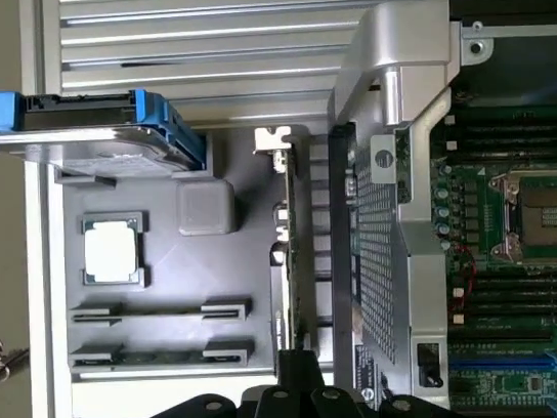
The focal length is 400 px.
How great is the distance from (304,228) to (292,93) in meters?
0.12

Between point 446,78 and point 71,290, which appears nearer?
point 446,78

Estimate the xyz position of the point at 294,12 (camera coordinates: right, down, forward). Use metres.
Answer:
(0.014, -0.174, 0.359)

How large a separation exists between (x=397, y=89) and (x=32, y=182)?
32.3 cm

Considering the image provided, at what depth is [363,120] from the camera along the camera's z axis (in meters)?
0.29

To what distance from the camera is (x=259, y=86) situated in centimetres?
35.7

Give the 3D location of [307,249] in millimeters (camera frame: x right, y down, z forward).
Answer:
(25, 35, 349)

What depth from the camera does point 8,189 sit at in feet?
3.89

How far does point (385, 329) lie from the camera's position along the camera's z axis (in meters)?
0.23

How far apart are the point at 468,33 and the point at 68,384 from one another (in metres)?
0.40

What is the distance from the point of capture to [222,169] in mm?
345

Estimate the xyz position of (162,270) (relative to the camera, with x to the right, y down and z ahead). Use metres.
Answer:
(-0.100, 0.053, 0.342)

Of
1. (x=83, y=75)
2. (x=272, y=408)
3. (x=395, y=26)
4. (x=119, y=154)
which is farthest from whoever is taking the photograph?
(x=83, y=75)

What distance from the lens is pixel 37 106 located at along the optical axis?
202 millimetres

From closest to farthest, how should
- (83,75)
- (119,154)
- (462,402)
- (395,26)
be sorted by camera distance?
(395,26)
(119,154)
(462,402)
(83,75)

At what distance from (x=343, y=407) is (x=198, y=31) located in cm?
34.6

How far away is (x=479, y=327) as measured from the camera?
0.33 metres

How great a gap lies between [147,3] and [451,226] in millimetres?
331

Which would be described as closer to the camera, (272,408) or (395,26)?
(272,408)

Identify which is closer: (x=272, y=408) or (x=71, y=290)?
(x=272, y=408)

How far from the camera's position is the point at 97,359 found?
0.32 m

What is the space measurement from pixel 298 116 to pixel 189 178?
11.2 cm

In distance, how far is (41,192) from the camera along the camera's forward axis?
1.163 ft
